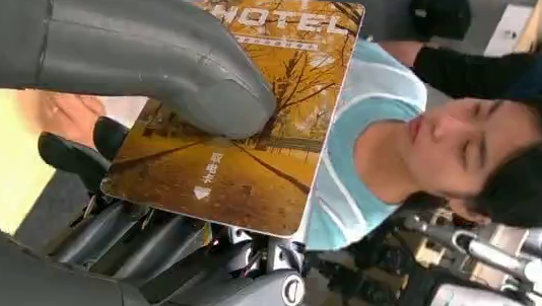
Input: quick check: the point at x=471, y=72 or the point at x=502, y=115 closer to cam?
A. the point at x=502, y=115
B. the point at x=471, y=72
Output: A
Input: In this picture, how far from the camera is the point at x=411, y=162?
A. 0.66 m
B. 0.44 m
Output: A
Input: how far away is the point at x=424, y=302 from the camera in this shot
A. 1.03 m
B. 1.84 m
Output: B
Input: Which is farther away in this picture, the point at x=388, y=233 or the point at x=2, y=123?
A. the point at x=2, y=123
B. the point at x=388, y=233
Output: B
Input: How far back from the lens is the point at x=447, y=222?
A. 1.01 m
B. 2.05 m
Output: B
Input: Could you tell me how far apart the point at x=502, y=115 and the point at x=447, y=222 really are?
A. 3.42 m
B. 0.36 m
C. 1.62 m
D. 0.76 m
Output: C
